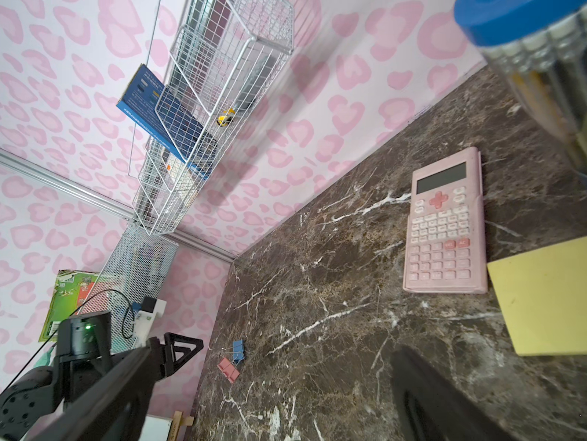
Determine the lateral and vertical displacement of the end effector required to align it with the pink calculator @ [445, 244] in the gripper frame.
19.4 centimeters right, 5.5 centimeters down.

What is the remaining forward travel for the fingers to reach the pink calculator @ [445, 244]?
~17.2 centimeters.

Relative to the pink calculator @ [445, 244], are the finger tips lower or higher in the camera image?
Lower.

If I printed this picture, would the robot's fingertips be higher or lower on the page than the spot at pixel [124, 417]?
Higher.

